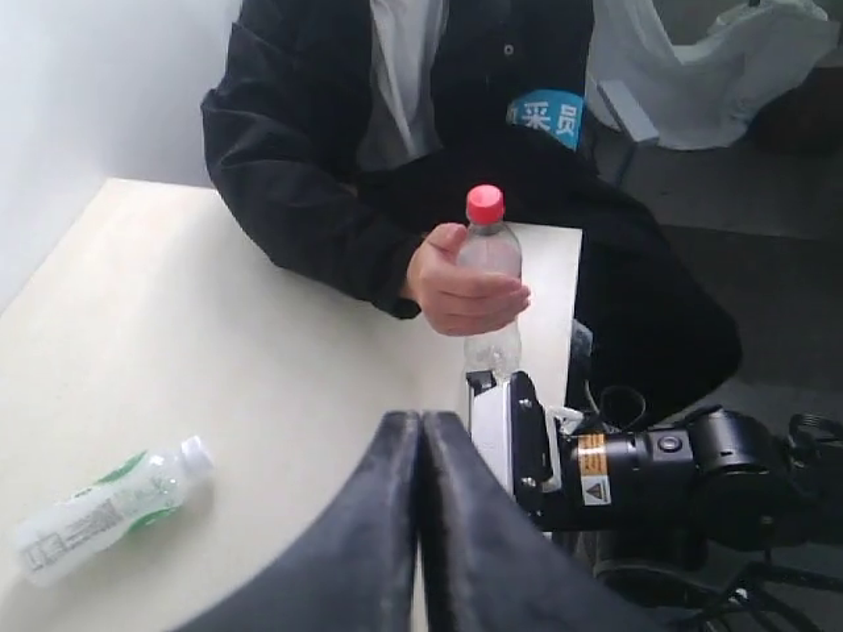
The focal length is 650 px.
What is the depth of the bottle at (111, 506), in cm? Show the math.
Real size ~ 5.2 cm
Edges: (97, 482), (127, 532)
Size in pixels = sqrt((127 - 97)**2 + (532 - 482)**2) = 58 px
Depth = focal length * real size / size in pixels = 650 * 5.2 / 58 = 58.3 cm
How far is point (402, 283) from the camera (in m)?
0.586
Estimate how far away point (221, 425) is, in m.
0.690
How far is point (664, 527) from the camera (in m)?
0.392
